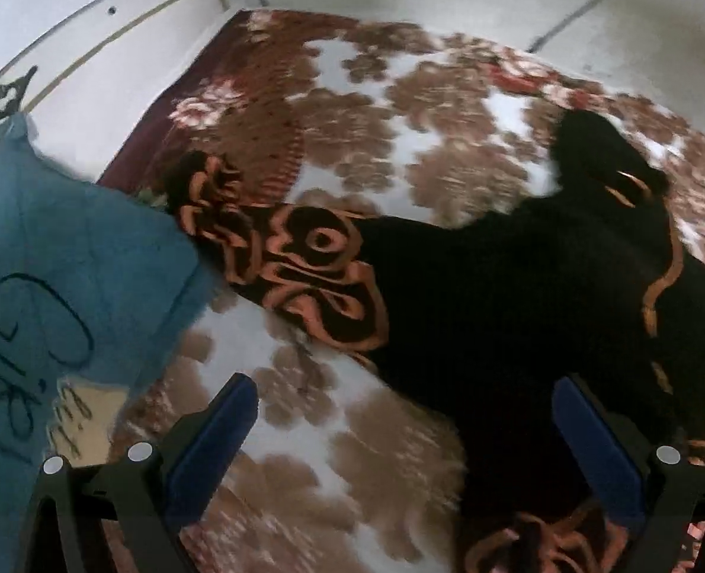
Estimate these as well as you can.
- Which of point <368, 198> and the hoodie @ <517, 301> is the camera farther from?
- Point <368, 198> lies farther out.
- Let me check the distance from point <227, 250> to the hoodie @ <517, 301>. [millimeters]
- The distance is about 332mm.
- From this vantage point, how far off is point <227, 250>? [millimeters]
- About 399mm.
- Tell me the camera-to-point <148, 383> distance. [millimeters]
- About 350mm from the camera.
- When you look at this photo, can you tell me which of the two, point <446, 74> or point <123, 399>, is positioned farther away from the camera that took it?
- Point <446, 74> sits farther back.
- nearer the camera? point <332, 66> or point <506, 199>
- Point <506, 199>, I think.
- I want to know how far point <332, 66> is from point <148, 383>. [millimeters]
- Close to 616mm.
